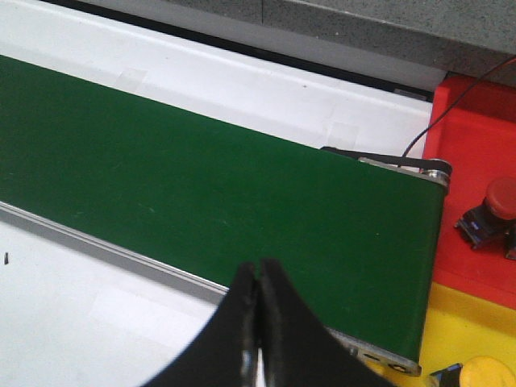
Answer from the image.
The translation of the red button at pixel (501, 195) that puts it where the yellow button at pixel (482, 371) is, in camera coordinates, is 5.4 cm to the left, 11.3 cm down and 6.8 cm back.
Pushing the red tray at pixel (476, 137) to the yellow button at pixel (482, 371) moves it, in depth from the camera, closer
The yellow button at pixel (482, 371) is the target; the vertical direction the red tray at pixel (476, 137) needs to travel in the image is down.
In image coordinates, the red tray at pixel (476, 137) lies on the following side of the gripper: right.
